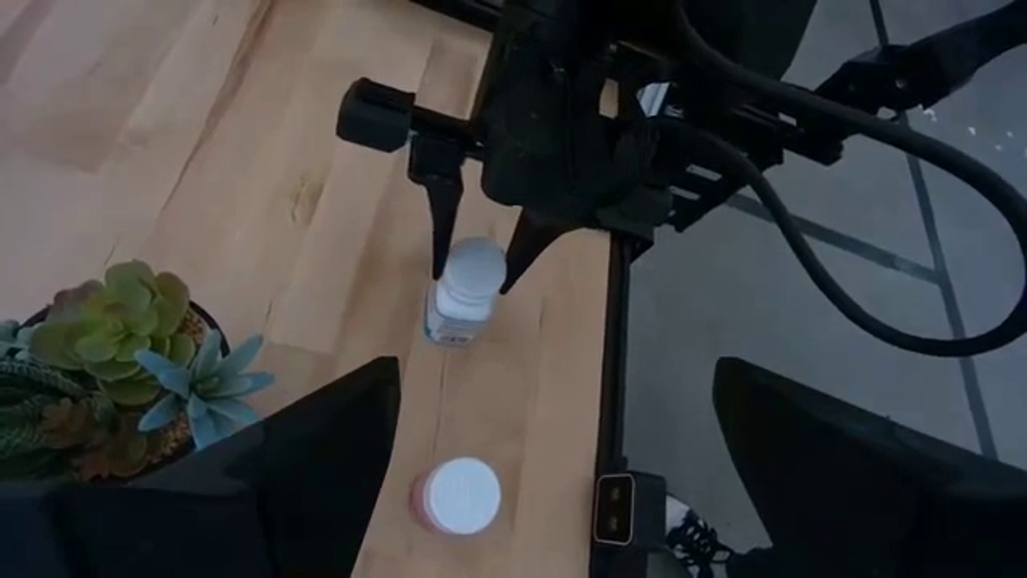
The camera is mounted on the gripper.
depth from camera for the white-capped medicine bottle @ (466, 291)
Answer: Roughly 12.3 inches from the viewpoint.
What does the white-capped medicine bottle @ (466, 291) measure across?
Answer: 1.4 inches or so.
